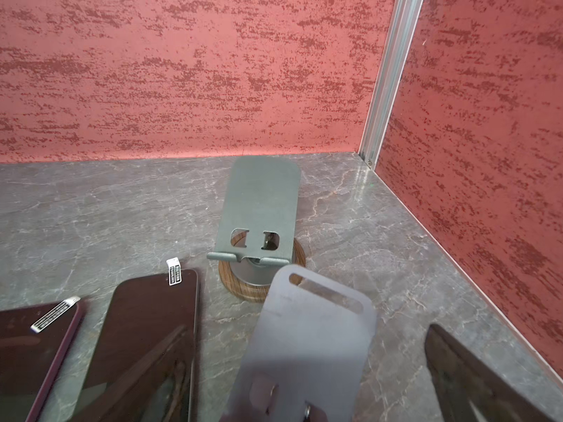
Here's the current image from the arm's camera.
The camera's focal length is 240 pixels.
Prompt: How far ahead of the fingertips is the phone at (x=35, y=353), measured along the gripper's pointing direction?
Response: 0.048 meters ahead.

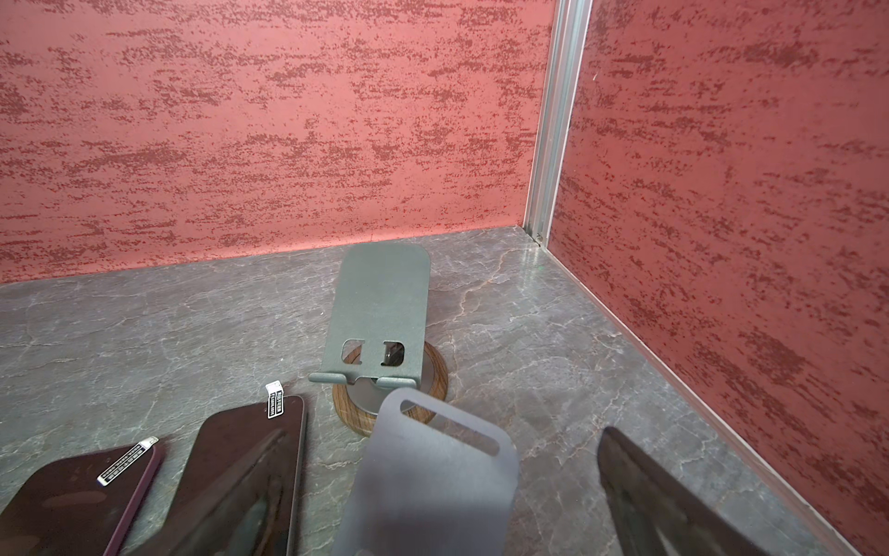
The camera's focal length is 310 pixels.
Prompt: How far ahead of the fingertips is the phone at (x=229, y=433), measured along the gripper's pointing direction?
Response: 0.085 meters ahead.

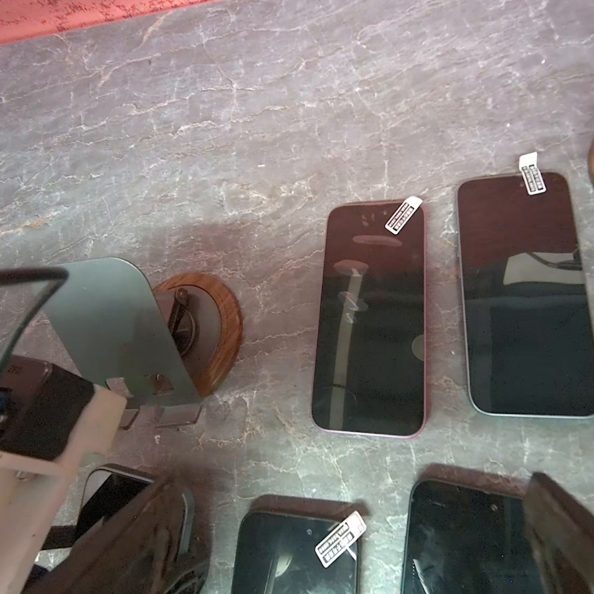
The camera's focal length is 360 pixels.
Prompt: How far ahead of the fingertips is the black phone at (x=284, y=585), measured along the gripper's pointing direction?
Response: 0.045 meters ahead.

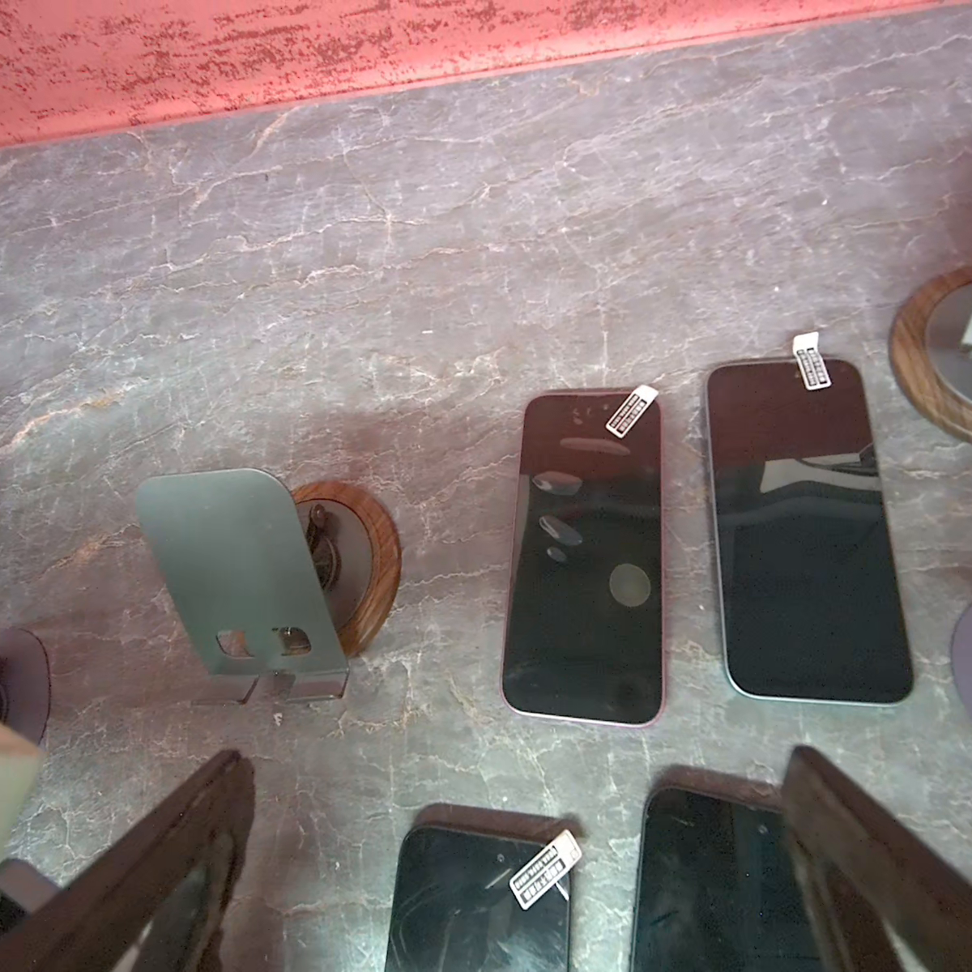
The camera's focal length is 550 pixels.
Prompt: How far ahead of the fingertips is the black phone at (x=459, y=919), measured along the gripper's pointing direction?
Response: 0.056 meters ahead.

